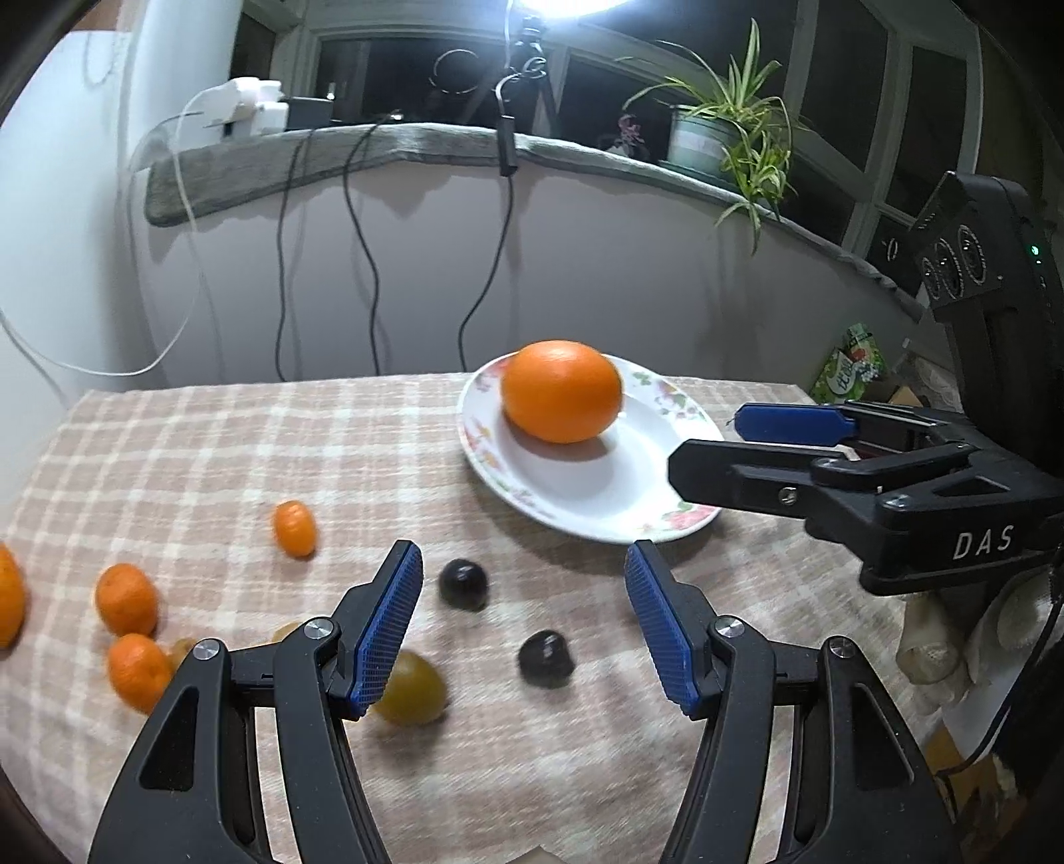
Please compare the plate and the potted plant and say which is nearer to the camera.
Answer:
The plate is closer.
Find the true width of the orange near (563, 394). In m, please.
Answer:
It measures about 0.074 metres.
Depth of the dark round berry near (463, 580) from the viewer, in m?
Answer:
Around 0.172 metres.
